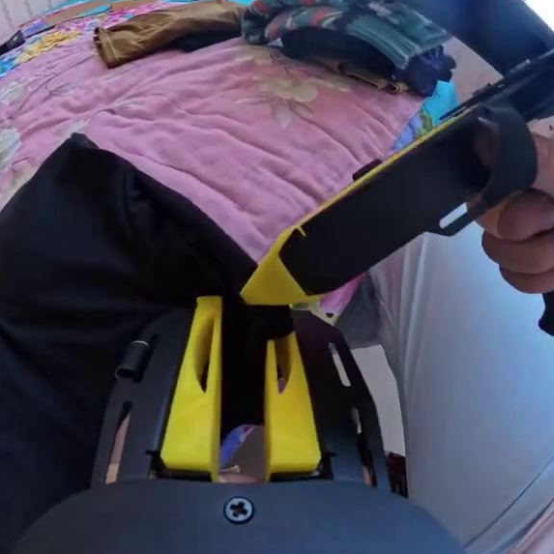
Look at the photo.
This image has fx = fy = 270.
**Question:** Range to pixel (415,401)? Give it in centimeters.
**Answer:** Depth: 19.2 centimeters.

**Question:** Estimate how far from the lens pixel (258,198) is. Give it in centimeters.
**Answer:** Looks like 22.1 centimeters.

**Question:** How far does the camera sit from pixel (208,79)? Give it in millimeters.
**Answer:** Approximately 296 millimeters.

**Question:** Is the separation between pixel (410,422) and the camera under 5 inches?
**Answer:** no

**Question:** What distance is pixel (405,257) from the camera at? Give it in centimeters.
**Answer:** About 24.1 centimeters.

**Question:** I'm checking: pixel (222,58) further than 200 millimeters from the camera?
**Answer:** yes

